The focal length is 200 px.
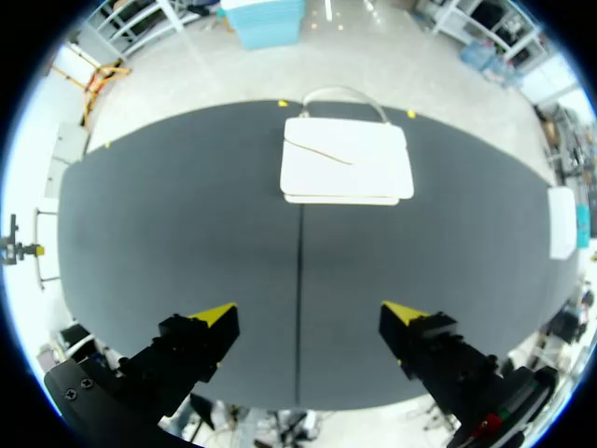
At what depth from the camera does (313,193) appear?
0.863 feet

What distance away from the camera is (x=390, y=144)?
0.268 metres

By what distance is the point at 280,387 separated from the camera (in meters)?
0.327

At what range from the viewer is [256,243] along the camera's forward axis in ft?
1.077

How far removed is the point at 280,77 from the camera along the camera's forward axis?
341 mm

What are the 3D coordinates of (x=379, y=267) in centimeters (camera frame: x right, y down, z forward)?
(12.6, 6.3, 32.8)

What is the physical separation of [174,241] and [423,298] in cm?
50.2

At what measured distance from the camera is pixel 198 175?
328 millimetres

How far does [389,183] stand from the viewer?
0.266 meters

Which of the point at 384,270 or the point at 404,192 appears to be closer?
the point at 404,192

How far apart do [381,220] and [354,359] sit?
0.907 feet

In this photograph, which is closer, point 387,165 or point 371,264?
point 387,165

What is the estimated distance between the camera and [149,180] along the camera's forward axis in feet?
1.076

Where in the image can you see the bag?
[347,160]

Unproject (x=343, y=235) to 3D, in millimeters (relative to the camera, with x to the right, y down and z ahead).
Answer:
(61, 7, 328)

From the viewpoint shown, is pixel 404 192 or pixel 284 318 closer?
pixel 404 192

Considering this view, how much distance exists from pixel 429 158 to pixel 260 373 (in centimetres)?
56.4

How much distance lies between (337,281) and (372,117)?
12.60 inches
